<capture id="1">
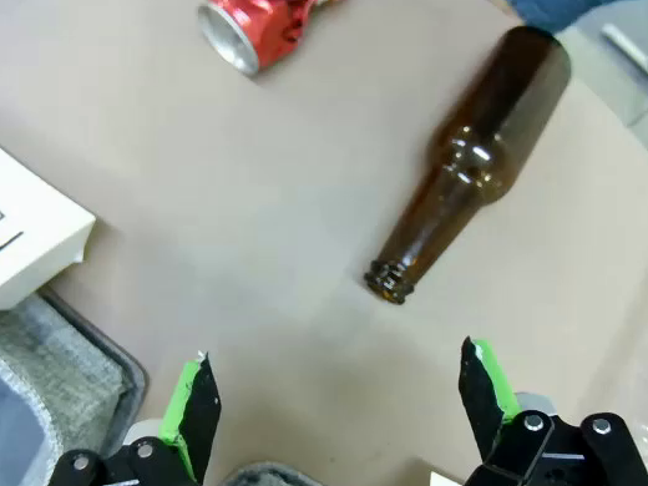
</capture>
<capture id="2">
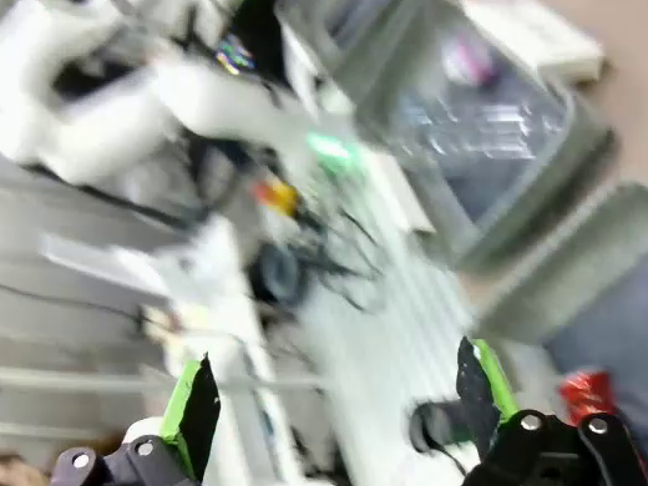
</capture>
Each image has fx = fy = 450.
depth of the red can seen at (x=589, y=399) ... 33 centimetres
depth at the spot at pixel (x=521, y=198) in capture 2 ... 38 centimetres
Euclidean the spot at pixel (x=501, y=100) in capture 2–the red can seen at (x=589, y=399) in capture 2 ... 34 centimetres
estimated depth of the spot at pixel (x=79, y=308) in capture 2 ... 266 centimetres
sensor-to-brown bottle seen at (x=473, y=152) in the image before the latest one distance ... 23 centimetres
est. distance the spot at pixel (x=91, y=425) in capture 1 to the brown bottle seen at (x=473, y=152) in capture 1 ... 22 centimetres
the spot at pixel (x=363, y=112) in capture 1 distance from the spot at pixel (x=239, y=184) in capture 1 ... 9 centimetres
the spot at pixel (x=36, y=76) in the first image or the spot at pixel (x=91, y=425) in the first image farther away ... the spot at pixel (x=36, y=76) in the first image
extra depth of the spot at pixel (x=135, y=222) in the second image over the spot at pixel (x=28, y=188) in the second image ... 47 centimetres
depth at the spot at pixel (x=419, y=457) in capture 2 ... 71 centimetres
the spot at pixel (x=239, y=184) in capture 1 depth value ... 26 centimetres
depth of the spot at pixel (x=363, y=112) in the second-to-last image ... 27 centimetres
